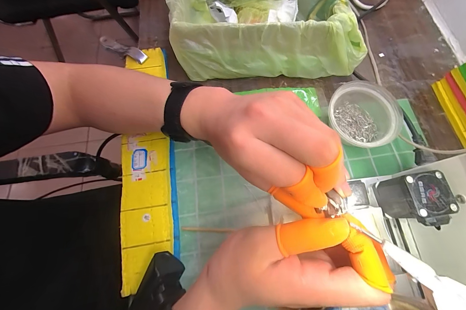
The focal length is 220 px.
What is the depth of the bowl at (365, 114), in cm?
32.3
